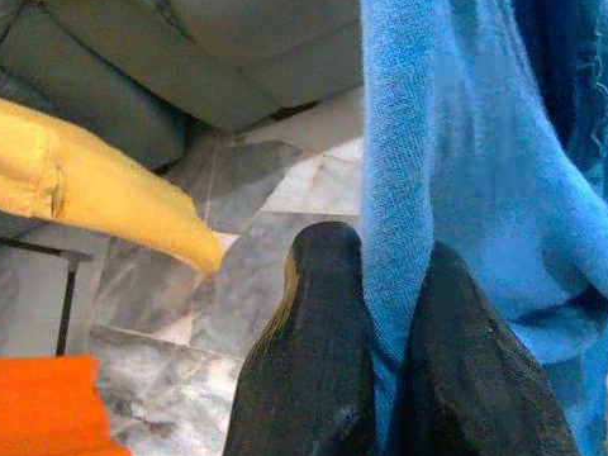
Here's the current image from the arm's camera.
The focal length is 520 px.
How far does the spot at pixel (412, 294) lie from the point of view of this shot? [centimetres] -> 6.9 cm
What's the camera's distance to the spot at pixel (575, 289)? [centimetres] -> 13.9 cm
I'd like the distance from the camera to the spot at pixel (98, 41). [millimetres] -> 870 mm
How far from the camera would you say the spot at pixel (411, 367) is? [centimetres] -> 6.6 cm
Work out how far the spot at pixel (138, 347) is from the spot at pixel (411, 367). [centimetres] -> 109.1 cm
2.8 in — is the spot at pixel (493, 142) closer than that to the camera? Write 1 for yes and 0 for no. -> 0
